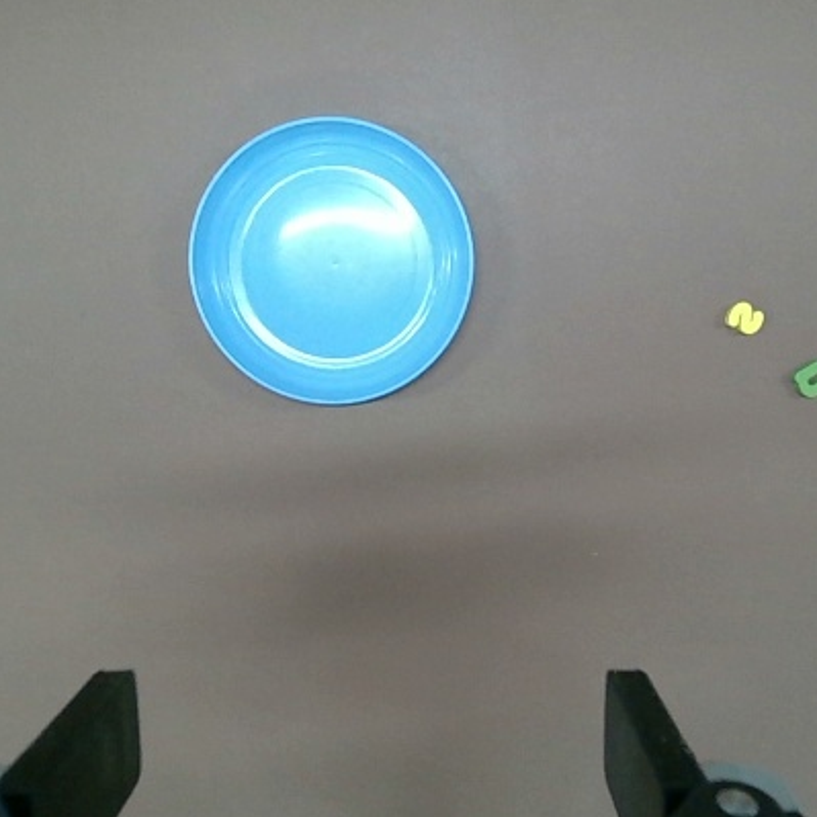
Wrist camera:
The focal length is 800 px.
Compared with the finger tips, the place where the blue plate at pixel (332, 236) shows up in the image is higher.
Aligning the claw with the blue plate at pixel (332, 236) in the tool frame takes 5.6 cm to the left and 13.4 cm up.
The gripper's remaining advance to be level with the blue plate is 41.5 cm.
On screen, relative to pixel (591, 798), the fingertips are higher.
